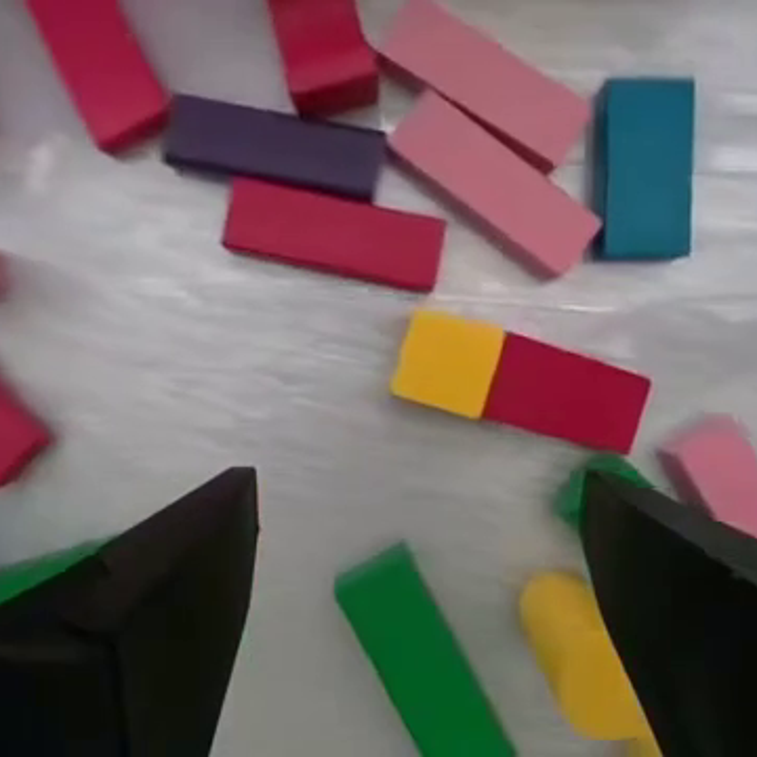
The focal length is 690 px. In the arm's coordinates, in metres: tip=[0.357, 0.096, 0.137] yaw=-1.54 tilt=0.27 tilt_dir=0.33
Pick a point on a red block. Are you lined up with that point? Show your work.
Red block: pixel (310, 230)
Going straight down, the gripper lands at: (426, 402)
Offset right in the picture ≈ -0.040 m
Offset up in the picture ≈ 0.056 m
Picture right, in the arm's axes = (cos(yaw), sin(yaw)) = (cos(-1.54), sin(-1.54)) = (0.031, -1.000)
Picture up, in the arm's axes = (-sin(yaw), cos(yaw)) = (1.000, 0.031)
Move = offset right × picture right + offset up × picture up = -0.040 × (0.031, -1.000) + 0.056 × (1.000, 0.031) = (0.055, 0.042) m
Goal = tip + move = (0.357, 0.096) + (0.055, 0.042) = (0.412, 0.138) m
Distance to move = √(0.055² + 0.042²) = 0.069 m
Lined up (within 0.02 m)? 0.069 ≥ 0.02, so no
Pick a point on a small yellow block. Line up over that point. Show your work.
Small yellow block: pixel (455, 345)
Going straight down, the gripper lands at: (426, 402)
Offset right in the picture ≈ 0.009 m
Offset up in the picture ≈ 0.018 m
Picture right, in the arm's axes = (cos(yaw), sin(yaw)) = (cos(-1.54), sin(-1.54)) = (0.031, -1.000)
Picture up, in the arm's axes = (-sin(yaw), cos(yaw)) = (1.000, 0.031)
Move = offset right × picture right + offset up × picture up = 0.009 × (0.031, -1.000) + 0.018 × (1.000, 0.031) = (0.018, -0.008) m
Goal = tip + move = (0.357, 0.096) + (0.018, -0.008) = (0.375, 0.088) m
Distance to move = √(0.018² + (-0.008)²) = 0.01970 m
Already lined up (within 0.02 m)? 0.01970 < 0.02, so yes
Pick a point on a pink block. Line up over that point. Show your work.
Pink block: pixel (533, 219)
Going straight down, the gripper lands at: (426, 402)
Offset right in the picture ≈ 0.035 m
Offset up in the picture ≈ 0.060 m
Picture right, in the arm's axes = (cos(yaw), sin(yaw)) = (cos(-1.54), sin(-1.54)) = (0.031, -1.000)
Picture up, in the arm's axes = (-sin(yaw), cos(yaw)) = (1.000, 0.031)
Move = offset right × picture right + offset up × picture up = 0.035 × (0.031, -1.000) + 0.060 × (1.000, 0.031) = (0.061, -0.033) m
Goal = tip + move = (0.357, 0.096) + (0.061, -0.033) = (0.418, 0.063) m
Distance to move = √(0.061² + (-0.033)²) = 0.069 m
Already lined up (within 0.02 m)? 0.069 ≥ 0.02, so no
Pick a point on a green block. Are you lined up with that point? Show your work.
Green block: pixel (383, 598)
Going straight down, the gripper lands at: (426, 402)
Offset right in the picture ≈ -0.014 m
Offset up in the picture ≈ -0.073 m
Picture right, in the arm's axes = (cos(yaw), sin(yaw)) = (cos(-1.54), sin(-1.54)) = (0.031, -1.000)
Picture up, in the arm's axes = (-sin(yaw), cos(yaw)) = (1.000, 0.031)
Move = offset right × picture right + offset up × picture up = -0.014 × (0.031, -1.000) + (-0.073) × (1.000, 0.031) = (-0.073, 0.012) m
Goal = tip + move = (0.357, 0.096) + (-0.073, 0.012) = (0.284, 0.108) m
Distance to move = √((-0.073)² + 0.012²) = 0.074 m
Lined up (within 0.02 m)? 0.074 ≥ 0.02, so no
